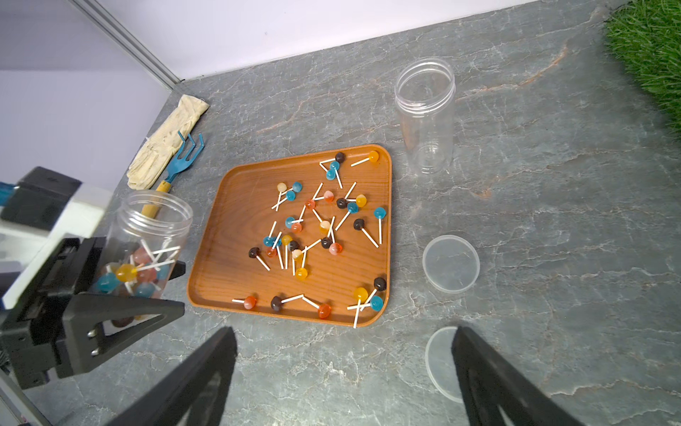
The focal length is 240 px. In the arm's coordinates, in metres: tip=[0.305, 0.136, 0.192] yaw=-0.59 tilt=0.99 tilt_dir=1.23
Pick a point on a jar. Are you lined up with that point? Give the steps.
Jar: at (148, 236)
Spot straight below the gripper: (405, 342)
Offset right in the image: about -0.176 m
Offset up in the image: about 0.070 m
Image right, in the arm's axes = (cos(yaw), sin(yaw)) = (cos(-0.59), sin(-0.59)) = (0.831, -0.556)
Image up, in the arm's axes = (-sin(yaw), cos(yaw)) = (0.556, 0.831)
Move = offset right * image right + offset up * image up = -0.176 * (0.831, -0.556) + 0.070 * (0.556, 0.831) = (-0.107, 0.156) m
New position = tip + move = (0.305, 0.136) + (-0.107, 0.156) = (0.198, 0.292) m
Distance to move = sqrt((-0.107)^2 + 0.156^2) = 0.189 m
Lined up (within 0.02 m)? 0.189 >= 0.02, so no
